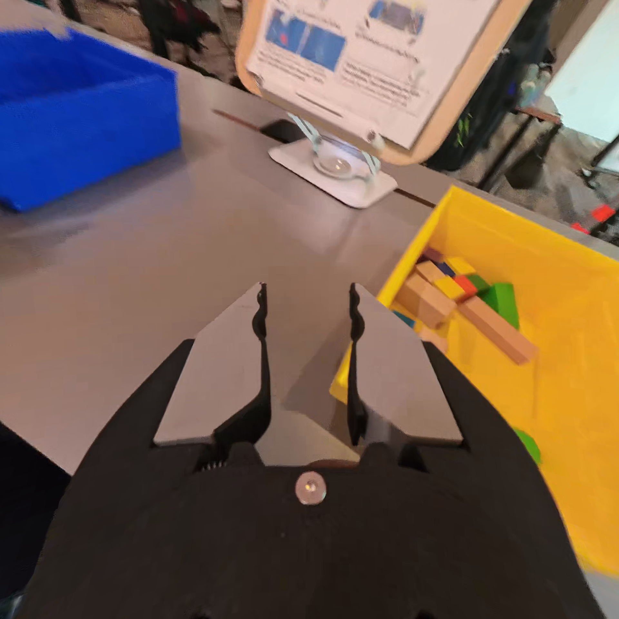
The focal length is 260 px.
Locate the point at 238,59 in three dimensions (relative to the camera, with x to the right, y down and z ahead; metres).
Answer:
(-0.109, -0.384, 0.399)

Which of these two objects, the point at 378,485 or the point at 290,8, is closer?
the point at 378,485

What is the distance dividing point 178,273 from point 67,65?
1.462ft

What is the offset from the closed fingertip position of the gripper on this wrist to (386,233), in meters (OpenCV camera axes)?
(0.125, -0.108, 0.267)

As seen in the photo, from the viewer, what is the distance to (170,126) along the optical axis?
0.41m

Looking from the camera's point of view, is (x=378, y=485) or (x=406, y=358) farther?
(x=406, y=358)

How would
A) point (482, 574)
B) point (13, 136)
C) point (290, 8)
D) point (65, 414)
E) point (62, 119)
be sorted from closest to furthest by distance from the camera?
point (482, 574)
point (65, 414)
point (13, 136)
point (62, 119)
point (290, 8)

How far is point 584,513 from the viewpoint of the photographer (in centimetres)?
18.6

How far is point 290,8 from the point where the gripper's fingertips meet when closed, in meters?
0.44

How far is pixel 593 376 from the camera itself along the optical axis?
0.24 meters

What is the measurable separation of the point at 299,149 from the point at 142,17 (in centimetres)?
305.2

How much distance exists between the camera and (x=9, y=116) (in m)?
0.25

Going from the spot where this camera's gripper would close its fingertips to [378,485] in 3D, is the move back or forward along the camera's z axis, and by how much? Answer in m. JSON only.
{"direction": "back", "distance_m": 0.103}

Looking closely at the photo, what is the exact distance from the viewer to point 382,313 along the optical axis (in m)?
0.11

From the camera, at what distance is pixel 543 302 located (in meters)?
0.35

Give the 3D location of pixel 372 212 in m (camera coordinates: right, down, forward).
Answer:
(0.109, -0.168, 0.449)

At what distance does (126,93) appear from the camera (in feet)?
1.09

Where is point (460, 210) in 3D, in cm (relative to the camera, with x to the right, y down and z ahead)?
(19.6, -12.9, 33.6)

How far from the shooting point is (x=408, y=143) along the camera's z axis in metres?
0.33

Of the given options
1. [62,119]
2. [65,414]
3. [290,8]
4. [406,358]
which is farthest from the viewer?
[290,8]

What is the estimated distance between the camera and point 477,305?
1.088ft

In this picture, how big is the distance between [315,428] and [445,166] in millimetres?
1871

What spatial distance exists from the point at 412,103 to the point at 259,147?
303 mm

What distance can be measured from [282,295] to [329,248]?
0.11 m

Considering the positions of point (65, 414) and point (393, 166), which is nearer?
point (65, 414)

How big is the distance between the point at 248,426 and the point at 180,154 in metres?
0.52

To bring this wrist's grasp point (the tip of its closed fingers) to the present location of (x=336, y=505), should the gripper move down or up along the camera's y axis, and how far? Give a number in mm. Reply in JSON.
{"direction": "down", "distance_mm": 50}
